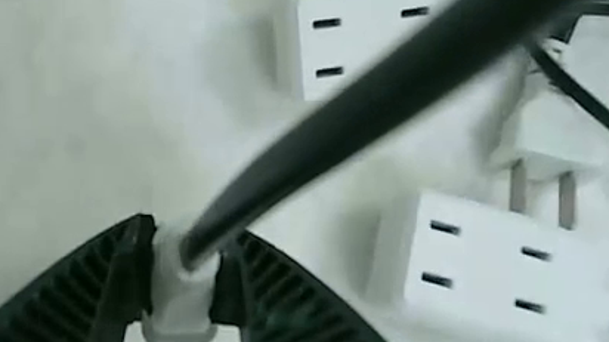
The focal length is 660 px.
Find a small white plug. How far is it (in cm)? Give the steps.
Position in the image: (461, 267)
Opposite edges: (480, 341), (511, 211)
Size in pixels = √((511 − 480)² + (341 − 211)²) = 134 px
Real size ≈ 3.1 cm
Distance = focal length × real size / size in pixels = 660 × 3.1 / 134 = 15.3 cm
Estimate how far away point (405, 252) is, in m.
0.152
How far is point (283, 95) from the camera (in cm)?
18.3
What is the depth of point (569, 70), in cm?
18.6
